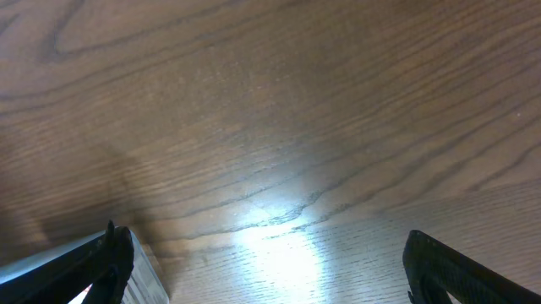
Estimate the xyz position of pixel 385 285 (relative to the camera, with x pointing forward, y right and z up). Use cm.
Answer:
(26.5, 11.5, -13.1)

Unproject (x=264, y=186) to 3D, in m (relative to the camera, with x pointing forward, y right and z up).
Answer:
(0.259, -0.004, -0.033)

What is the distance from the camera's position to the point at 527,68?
20.4cm

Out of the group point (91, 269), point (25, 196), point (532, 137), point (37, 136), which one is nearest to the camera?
point (91, 269)

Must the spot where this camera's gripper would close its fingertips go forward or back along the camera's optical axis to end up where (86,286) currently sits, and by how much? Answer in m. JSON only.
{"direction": "back", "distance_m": 0.022}

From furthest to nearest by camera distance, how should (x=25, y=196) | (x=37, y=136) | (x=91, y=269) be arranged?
(x=25, y=196), (x=37, y=136), (x=91, y=269)

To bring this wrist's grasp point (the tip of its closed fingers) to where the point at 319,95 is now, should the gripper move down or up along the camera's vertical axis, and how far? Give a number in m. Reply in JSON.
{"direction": "up", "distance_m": 0.081}

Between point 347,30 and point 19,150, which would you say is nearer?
point 347,30

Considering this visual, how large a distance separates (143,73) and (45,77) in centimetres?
10.5

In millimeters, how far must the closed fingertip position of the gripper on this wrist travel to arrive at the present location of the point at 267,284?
218

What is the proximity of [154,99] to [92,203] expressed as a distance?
141 millimetres

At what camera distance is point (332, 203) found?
0.831ft

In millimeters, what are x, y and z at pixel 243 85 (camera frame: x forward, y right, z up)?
(239, -22, 57)

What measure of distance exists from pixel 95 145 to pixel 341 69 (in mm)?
248

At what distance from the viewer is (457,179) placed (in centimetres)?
23.1

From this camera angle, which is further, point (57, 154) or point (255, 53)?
point (57, 154)

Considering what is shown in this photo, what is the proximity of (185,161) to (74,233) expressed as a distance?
0.168m

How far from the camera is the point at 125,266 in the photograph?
0.091 m

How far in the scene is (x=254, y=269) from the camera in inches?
11.18

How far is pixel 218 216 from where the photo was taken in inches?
10.82

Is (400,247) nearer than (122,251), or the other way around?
(122,251)

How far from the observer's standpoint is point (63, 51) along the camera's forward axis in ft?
0.841

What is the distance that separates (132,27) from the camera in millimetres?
241

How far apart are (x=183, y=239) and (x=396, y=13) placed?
28.4cm

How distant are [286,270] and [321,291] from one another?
4.2cm

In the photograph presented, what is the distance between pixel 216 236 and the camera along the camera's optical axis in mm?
281

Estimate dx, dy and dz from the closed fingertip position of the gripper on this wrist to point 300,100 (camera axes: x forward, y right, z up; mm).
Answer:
(140, 28, 78)
